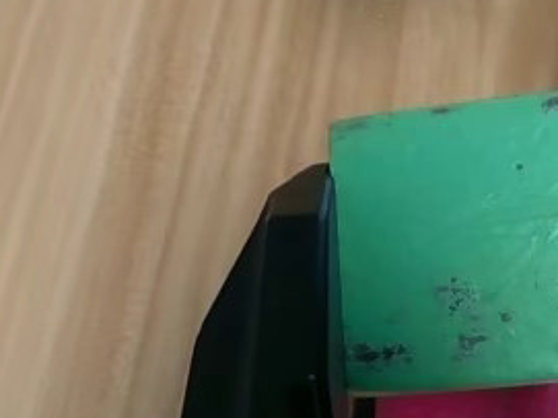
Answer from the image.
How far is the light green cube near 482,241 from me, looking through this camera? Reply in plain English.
The distance from the camera to the light green cube near 482,241 is 11.5 centimeters.
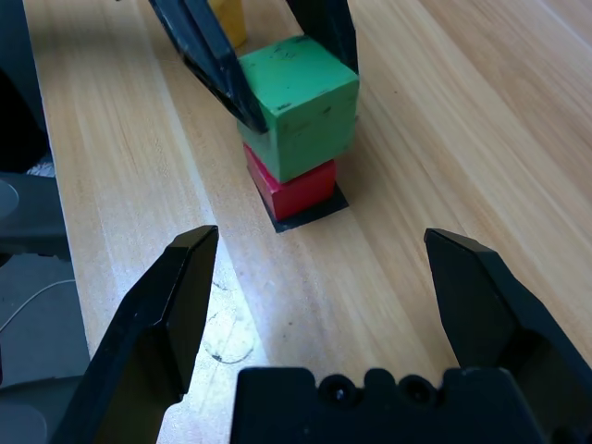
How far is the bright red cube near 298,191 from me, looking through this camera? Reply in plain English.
The distance from the camera to the bright red cube near 298,191 is 20.8 centimeters.
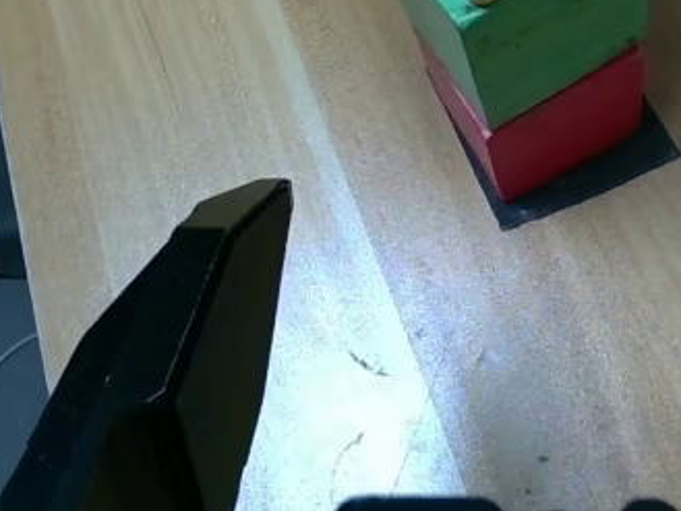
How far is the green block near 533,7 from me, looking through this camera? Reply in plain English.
The distance from the camera to the green block near 533,7 is 14.2 centimeters.
